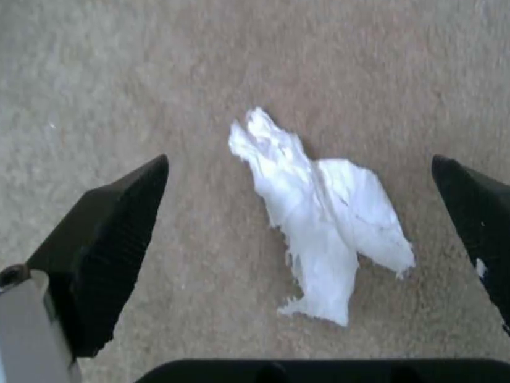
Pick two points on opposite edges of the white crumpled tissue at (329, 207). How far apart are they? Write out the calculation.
True size: about 6.4 cm
Edge pixels: (271, 225), (384, 191)
Apparent size = sqrt((384 - 271)^2 + (225 - 191)^2) = 118 px
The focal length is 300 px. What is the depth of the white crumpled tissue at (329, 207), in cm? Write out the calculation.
Depth = focal length * true size / apparent size = 300 * 6.4 / 118 = 16.3 cm
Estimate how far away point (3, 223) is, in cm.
19.7
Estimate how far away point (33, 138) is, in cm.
20.4
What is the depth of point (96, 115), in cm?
20.2
